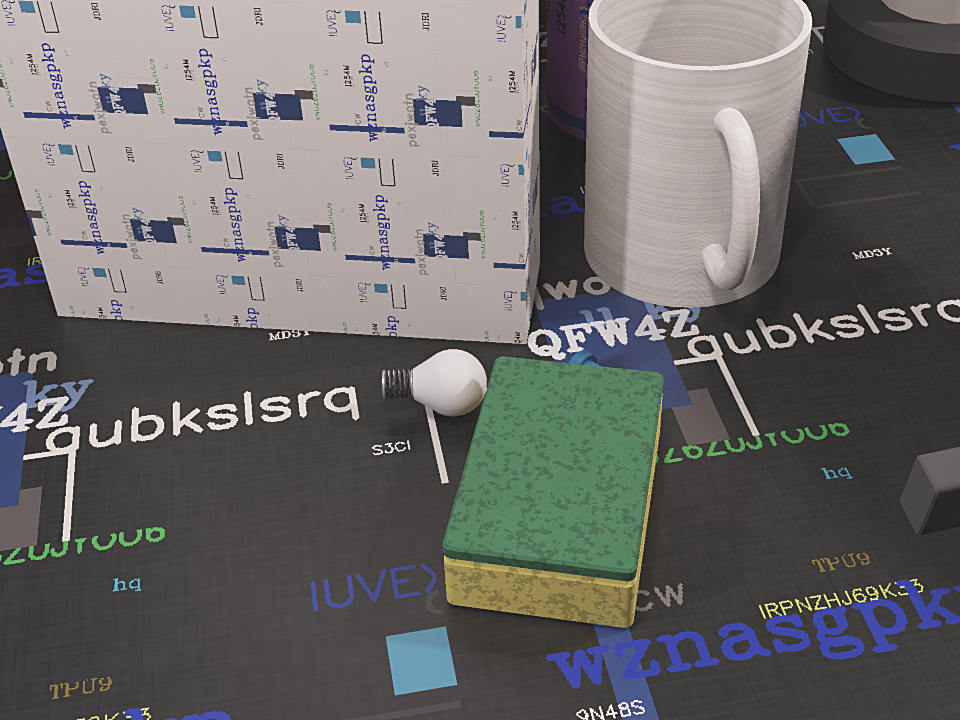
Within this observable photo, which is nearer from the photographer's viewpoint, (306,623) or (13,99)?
(306,623)

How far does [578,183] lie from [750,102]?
0.148 meters

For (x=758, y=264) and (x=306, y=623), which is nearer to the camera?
(x=306, y=623)

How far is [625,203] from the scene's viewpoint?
0.556 metres

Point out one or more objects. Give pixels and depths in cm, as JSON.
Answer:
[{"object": "sponge", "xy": [556, 492], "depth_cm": 45.6}]

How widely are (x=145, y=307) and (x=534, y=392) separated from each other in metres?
0.185

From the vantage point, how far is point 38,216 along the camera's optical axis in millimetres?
551

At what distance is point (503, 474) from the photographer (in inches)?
18.23

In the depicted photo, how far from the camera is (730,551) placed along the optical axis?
474 mm

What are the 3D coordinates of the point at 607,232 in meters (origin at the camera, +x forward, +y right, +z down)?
(0.574, 0.054, -0.054)

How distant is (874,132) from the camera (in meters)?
0.677

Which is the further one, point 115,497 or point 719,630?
point 115,497

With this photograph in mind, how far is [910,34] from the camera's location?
2.231 ft

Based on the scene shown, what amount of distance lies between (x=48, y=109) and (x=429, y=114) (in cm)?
14.8

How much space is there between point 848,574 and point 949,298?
0.167 metres

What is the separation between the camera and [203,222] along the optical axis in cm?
54.2

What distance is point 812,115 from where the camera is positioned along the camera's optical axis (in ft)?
2.268

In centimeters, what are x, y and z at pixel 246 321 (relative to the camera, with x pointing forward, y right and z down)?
(57.4, -9.9, -1.6)
